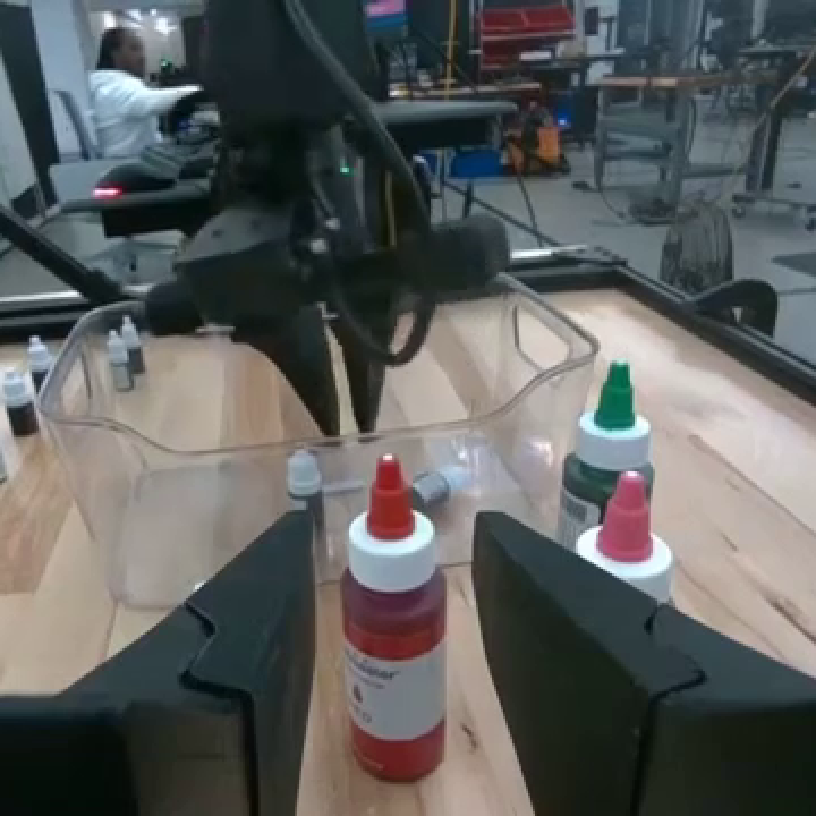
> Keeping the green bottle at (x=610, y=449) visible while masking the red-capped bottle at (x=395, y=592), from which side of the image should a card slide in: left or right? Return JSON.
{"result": "left"}
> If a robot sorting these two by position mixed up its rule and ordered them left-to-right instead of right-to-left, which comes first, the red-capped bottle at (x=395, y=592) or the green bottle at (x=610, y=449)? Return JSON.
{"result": "the red-capped bottle"}
